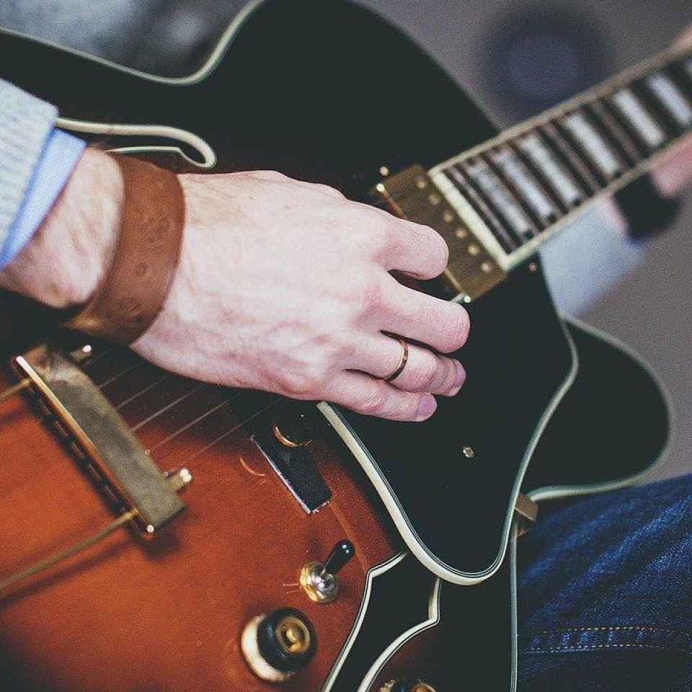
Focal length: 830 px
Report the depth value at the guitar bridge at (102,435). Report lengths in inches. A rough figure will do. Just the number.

13

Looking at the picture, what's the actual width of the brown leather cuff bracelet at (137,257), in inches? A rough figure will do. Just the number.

1

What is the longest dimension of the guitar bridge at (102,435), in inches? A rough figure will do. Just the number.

3

